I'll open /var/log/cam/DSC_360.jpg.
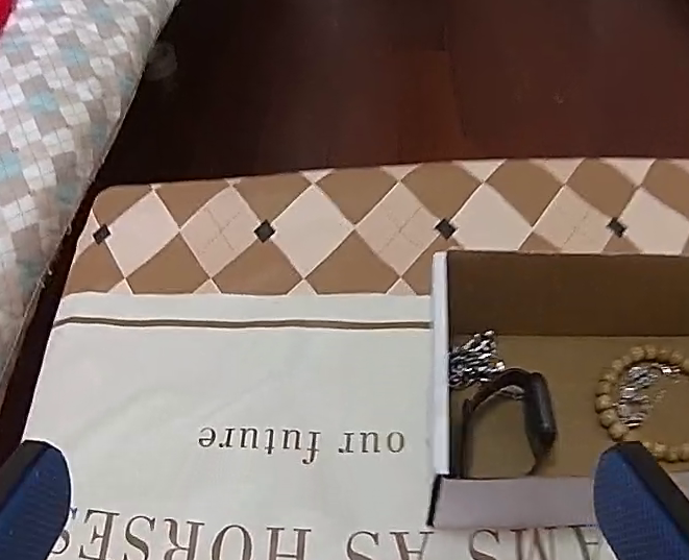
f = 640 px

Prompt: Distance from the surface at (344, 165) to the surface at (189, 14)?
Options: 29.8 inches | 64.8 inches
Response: 29.8 inches

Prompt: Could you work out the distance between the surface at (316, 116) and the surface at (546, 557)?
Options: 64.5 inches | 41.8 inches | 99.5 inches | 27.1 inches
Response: 41.8 inches

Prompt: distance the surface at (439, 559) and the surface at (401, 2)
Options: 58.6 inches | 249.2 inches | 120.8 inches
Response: 58.6 inches

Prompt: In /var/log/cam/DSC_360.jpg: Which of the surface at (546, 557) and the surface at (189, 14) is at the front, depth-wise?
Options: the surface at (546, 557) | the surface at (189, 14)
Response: the surface at (546, 557)

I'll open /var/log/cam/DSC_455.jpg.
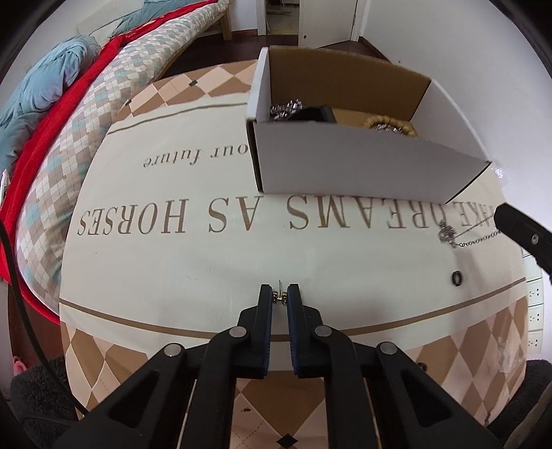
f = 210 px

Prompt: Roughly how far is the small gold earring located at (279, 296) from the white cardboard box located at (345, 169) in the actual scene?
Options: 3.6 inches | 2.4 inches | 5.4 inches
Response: 3.6 inches

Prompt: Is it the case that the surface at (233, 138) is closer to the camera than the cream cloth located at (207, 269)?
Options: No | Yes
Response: No

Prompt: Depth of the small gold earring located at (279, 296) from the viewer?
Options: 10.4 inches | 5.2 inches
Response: 5.2 inches

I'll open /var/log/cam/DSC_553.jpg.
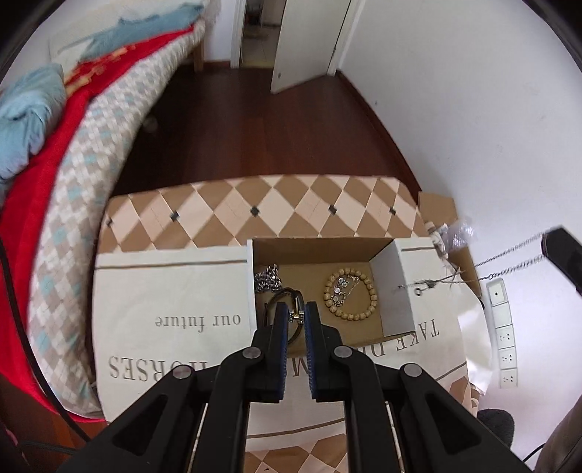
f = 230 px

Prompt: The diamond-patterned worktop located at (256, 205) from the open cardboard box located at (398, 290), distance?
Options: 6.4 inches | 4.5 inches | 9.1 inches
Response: 9.1 inches

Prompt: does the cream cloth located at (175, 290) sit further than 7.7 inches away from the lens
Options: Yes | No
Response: Yes

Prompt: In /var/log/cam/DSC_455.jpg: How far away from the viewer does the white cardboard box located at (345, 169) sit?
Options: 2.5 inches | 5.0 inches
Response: 5.0 inches

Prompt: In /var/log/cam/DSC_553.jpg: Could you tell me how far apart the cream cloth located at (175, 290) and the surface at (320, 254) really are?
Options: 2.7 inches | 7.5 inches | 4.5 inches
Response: 7.5 inches

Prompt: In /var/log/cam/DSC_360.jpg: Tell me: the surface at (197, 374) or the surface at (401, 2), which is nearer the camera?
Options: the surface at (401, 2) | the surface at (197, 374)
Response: the surface at (197, 374)

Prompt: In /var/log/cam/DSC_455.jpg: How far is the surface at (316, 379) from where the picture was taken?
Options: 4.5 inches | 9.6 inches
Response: 4.5 inches

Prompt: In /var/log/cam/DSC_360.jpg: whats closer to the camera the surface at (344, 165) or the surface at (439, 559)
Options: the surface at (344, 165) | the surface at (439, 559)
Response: the surface at (439, 559)

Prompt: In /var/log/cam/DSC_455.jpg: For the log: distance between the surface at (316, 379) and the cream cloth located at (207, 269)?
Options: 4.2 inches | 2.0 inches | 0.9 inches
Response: 4.2 inches

